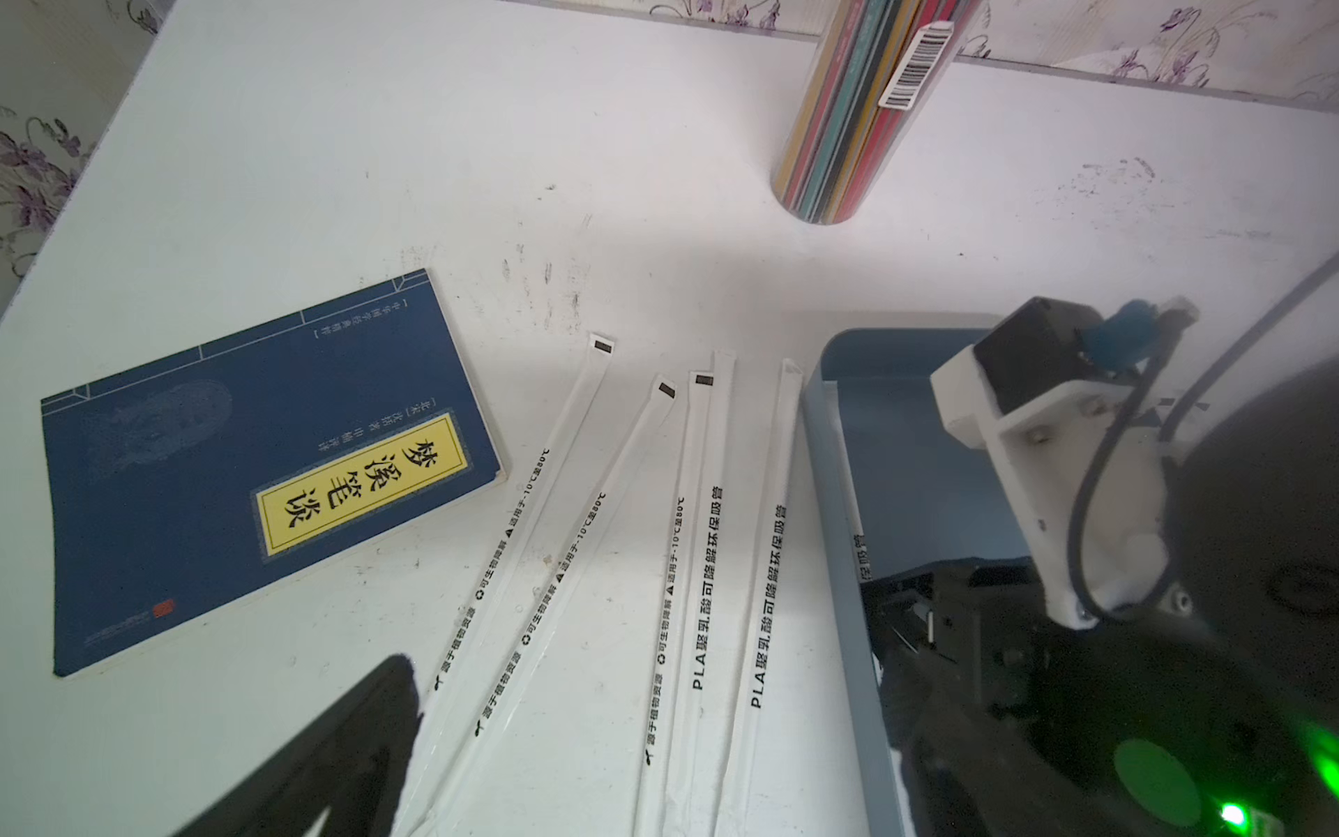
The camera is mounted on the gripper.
the yellow label near (351,486) grip opening:
29 mm
the blue book near (239,457) depth estimate:
225 mm
